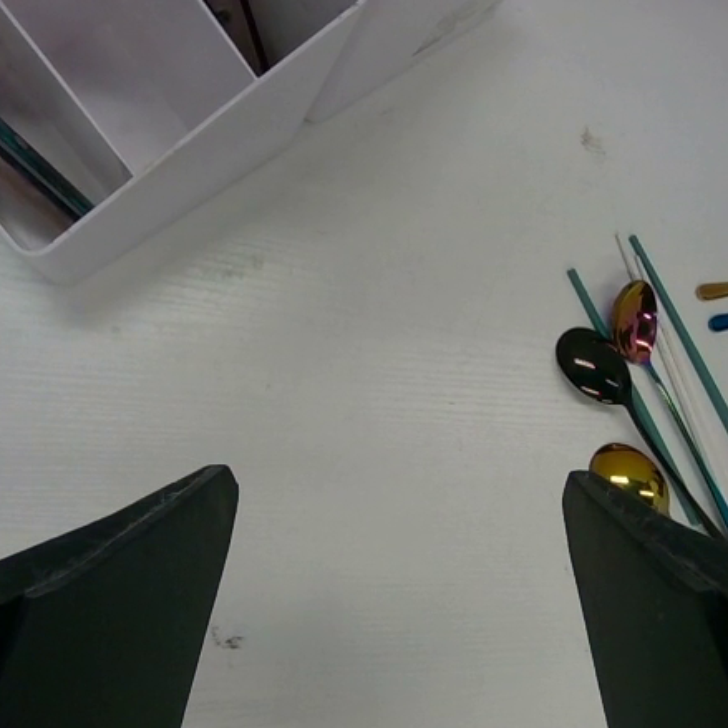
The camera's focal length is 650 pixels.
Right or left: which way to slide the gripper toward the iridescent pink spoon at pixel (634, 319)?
With the gripper as reference, the iridescent pink spoon at pixel (634, 319) sits to the right.

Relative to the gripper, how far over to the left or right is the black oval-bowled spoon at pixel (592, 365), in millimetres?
Centering the tool tip on the black oval-bowled spoon at pixel (592, 365) calls for a sideways translation of 105 mm right.

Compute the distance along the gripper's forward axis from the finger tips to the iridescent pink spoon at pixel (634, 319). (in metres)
The approach-axis offset between the TCP and the iridescent pink spoon at pixel (634, 319) is 0.204 m.

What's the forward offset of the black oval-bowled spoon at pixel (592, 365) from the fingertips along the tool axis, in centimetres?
To be level with the black oval-bowled spoon at pixel (592, 365), the gripper must still advance 18.3 cm.

